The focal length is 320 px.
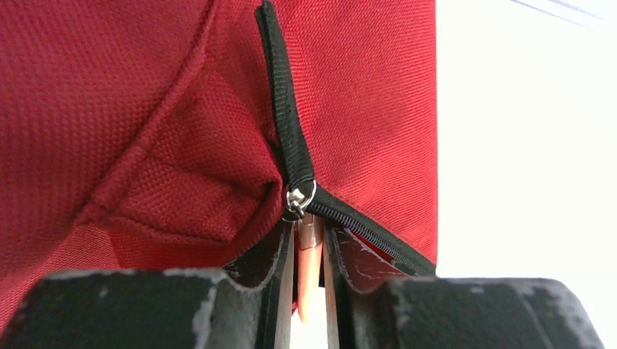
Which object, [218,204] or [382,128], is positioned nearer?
[218,204]

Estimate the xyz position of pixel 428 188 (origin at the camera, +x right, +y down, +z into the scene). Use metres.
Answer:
(0.055, 0.006, 0.150)

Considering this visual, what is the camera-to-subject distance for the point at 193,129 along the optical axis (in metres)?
0.092

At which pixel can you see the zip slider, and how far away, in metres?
(298, 198), 0.104 metres

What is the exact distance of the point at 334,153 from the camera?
0.119m

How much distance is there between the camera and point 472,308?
0.103 feet

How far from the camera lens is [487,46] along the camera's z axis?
0.550 meters

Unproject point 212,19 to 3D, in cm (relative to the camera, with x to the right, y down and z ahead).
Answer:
(-3.1, -4.7, 9.5)

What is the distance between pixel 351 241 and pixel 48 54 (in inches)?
3.75

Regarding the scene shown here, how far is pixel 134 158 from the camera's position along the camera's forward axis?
0.283 ft

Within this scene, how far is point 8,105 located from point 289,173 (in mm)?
71

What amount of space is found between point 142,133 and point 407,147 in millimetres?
102

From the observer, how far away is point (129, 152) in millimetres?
85

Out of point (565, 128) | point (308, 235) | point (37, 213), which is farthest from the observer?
point (565, 128)

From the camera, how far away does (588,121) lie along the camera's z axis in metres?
0.526

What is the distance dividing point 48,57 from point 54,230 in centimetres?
4.6

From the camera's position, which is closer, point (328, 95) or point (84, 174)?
point (84, 174)

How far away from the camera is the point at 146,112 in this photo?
0.086 m
